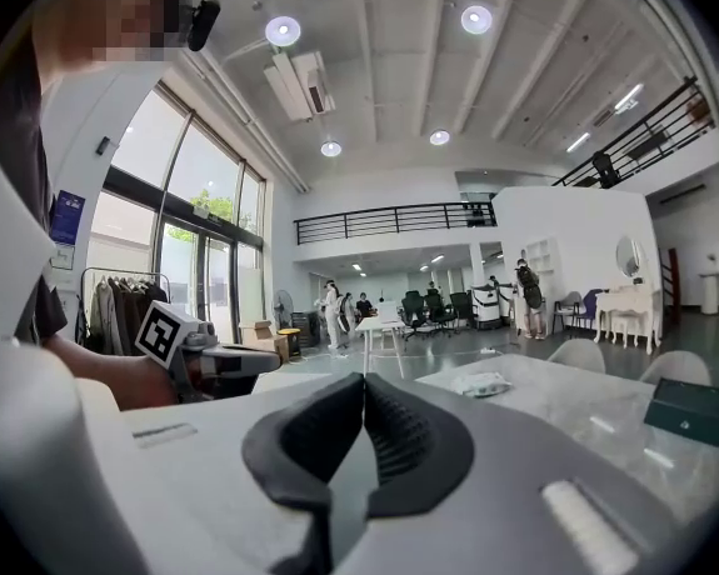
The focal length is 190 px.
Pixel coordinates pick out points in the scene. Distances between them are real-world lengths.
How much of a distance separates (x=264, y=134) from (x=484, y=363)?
17.172 feet

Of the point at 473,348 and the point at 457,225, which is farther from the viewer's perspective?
the point at 457,225

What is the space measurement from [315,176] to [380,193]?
2245 mm

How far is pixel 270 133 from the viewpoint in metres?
3.722

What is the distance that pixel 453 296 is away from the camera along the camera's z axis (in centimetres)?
459.2

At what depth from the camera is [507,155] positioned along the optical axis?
4778mm

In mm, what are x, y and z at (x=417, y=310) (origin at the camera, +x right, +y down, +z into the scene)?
(1288, 526, 4100)

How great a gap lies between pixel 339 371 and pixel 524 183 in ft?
31.444

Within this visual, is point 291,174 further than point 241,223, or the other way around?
point 291,174

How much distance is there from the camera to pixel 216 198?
2.976 meters

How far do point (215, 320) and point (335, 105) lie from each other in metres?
5.694

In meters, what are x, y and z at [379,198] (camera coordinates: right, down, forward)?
(0.606, -2.741, 5.387)

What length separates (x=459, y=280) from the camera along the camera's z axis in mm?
8798

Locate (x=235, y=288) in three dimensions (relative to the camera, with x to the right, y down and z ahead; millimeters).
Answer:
(-2448, 29, 3355)

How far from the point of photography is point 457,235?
16.245 ft

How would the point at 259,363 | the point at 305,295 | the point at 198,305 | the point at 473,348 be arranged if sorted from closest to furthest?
the point at 259,363 < the point at 198,305 < the point at 473,348 < the point at 305,295

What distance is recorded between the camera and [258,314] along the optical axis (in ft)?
13.379

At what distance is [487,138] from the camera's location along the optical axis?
4.850m

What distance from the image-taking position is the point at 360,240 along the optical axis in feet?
17.298

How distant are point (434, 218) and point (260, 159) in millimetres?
5010

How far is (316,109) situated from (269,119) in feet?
6.282

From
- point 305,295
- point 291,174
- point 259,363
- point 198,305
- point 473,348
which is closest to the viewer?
point 259,363

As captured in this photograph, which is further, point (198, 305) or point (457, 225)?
point (457, 225)
